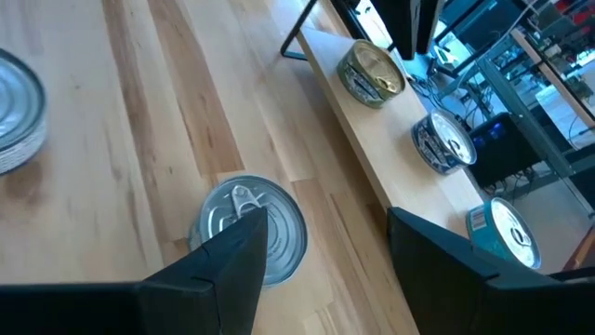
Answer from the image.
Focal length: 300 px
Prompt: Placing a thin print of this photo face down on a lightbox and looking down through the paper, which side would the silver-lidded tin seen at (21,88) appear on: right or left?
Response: right

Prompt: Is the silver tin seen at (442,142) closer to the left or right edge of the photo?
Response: right

